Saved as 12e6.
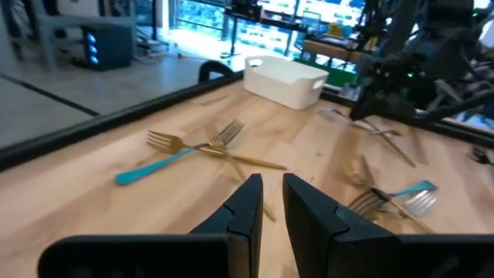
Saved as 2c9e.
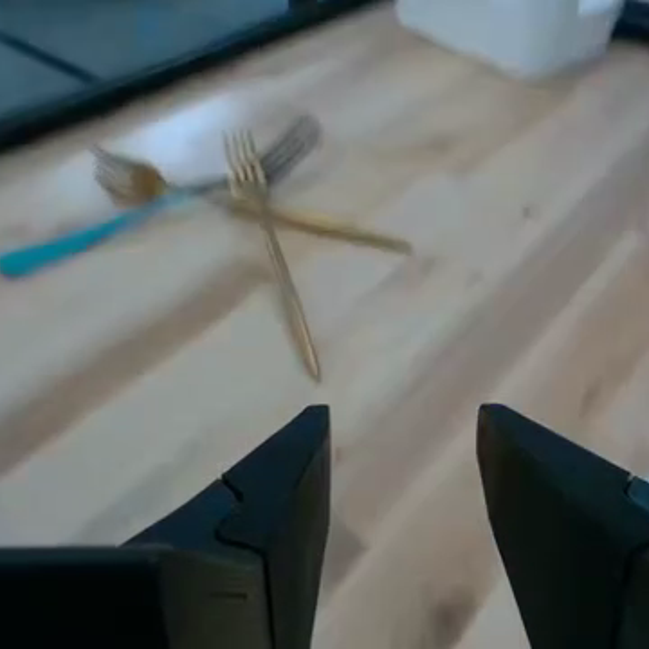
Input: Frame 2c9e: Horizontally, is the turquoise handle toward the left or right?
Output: left
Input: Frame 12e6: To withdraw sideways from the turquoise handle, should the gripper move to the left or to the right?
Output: right
